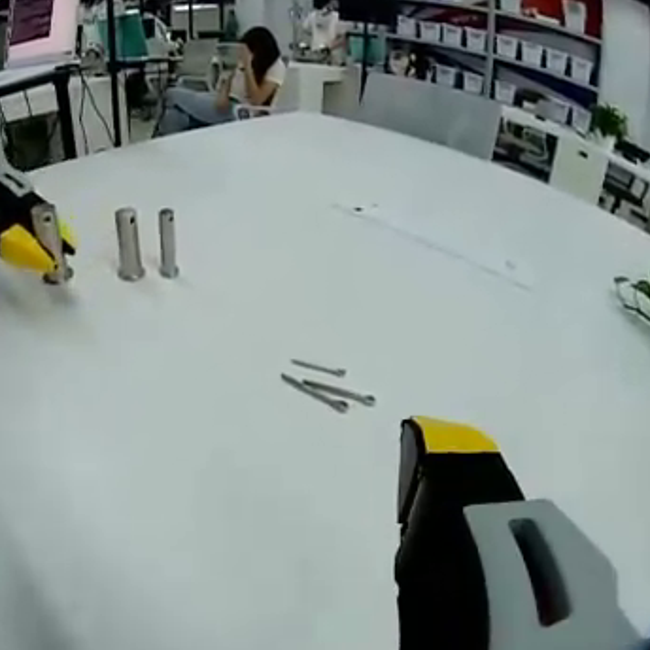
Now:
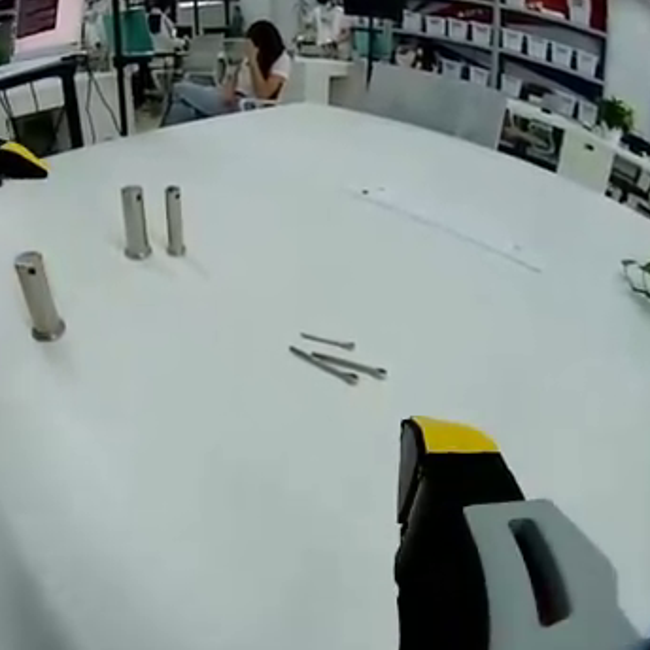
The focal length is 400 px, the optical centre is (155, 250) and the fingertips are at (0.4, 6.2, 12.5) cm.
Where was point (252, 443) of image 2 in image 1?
[243, 469]
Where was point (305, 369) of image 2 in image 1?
[296, 397]
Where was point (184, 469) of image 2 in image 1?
[178, 492]
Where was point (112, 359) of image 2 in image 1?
[107, 382]
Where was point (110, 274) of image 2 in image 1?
[105, 296]
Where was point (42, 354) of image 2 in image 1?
[38, 372]
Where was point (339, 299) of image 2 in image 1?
[330, 323]
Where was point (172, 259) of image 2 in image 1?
[166, 281]
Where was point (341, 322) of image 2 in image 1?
[332, 347]
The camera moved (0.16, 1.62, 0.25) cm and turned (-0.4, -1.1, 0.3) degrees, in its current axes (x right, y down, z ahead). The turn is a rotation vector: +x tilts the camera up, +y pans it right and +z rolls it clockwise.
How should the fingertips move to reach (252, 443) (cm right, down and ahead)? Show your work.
In image 1: (243, 469)
Lens distortion: too large to triangulate
Depth ≈ 19.2 cm
Right of the camera ≈ 5.2 cm
Down from the camera ≈ 10.3 cm
Offset = (right, down, depth) - fingertips = (5.2, 10.3, 19.2) - (0.4, 6.2, 12.5) = (4.8, 4.1, 6.7) cm
Between the fingers? no
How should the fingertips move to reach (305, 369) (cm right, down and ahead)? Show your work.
In image 1: (296, 397)
Lens distortion: too large to triangulate
Depth ≈ 23.4 cm
Right of the camera ≈ 9.5 cm
Down from the camera ≈ 7.6 cm
Offset = (right, down, depth) - fingertips = (9.5, 7.6, 23.4) - (0.4, 6.2, 12.5) = (9.1, 1.4, 10.9) cm
Between the fingers? no
